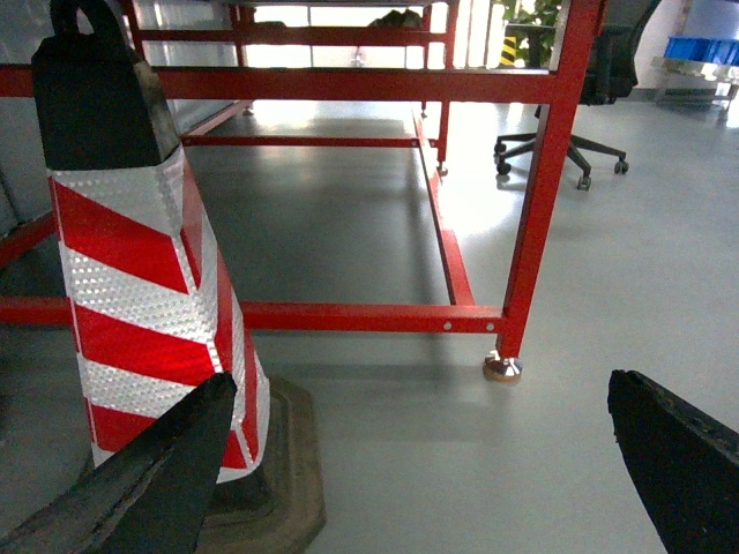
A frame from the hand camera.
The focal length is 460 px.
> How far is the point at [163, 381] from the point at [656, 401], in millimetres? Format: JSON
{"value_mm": 542}
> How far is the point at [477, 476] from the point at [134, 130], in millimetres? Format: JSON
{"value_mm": 671}
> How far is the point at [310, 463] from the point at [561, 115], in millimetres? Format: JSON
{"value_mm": 641}
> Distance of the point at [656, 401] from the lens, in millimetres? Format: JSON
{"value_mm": 89}
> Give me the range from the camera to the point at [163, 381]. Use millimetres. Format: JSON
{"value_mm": 531}
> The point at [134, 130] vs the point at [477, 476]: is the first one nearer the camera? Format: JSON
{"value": true}
